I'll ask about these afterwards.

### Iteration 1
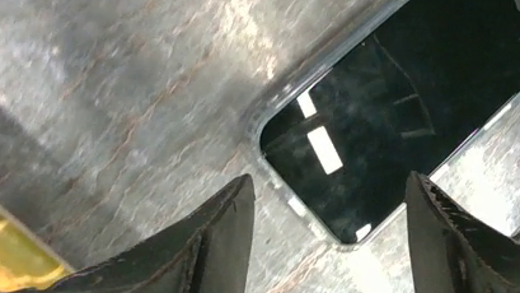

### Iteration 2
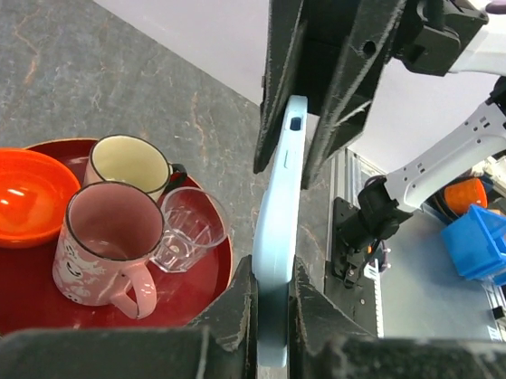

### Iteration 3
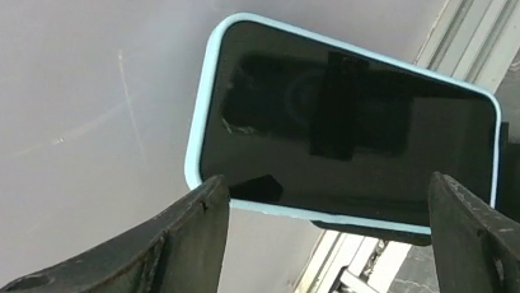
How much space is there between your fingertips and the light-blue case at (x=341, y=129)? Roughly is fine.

That's about 0.07 meters.

